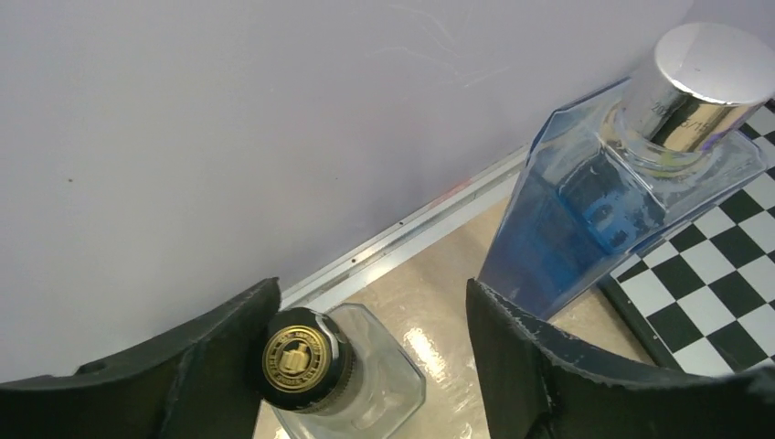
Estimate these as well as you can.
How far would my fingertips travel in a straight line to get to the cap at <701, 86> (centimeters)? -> approx 11.9 cm
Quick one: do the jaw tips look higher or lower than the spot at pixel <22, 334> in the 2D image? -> The jaw tips are higher in the 2D image.
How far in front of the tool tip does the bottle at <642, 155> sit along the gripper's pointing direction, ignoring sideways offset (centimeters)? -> 2.1 cm more.
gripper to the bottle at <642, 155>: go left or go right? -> For the bottle at <642, 155>, it's right.
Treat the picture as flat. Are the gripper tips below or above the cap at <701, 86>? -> The gripper tips appear below the cap at <701, 86> in the picture.
